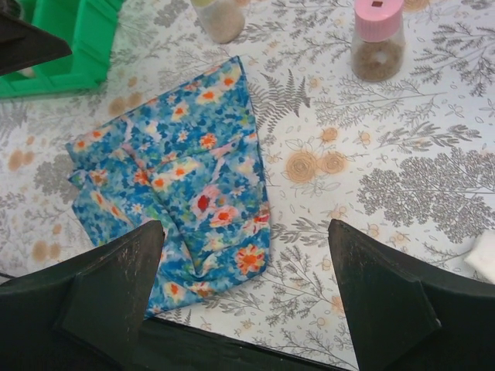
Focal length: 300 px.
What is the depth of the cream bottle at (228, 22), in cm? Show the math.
True size ≈ 7.0 cm
Opposite edges: (200, 22), (244, 22)
Size in pixels = 244 - 200 = 44 px
Distance = focal length × true size / size in pixels = 300 × 7.0 / 44 = 47.7 cm
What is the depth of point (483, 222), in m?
0.322
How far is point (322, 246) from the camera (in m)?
0.378
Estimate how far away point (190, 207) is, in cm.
44.0
